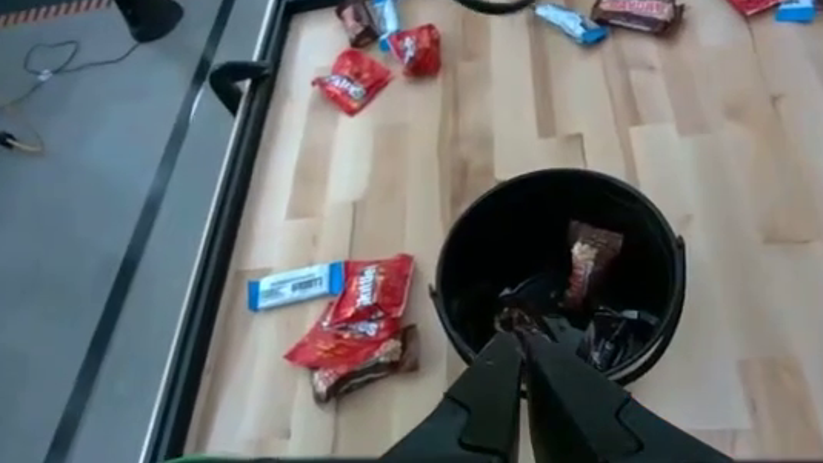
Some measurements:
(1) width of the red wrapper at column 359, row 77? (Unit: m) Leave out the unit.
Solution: 0.071
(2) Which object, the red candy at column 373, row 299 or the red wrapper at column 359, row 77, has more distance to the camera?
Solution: red wrapper
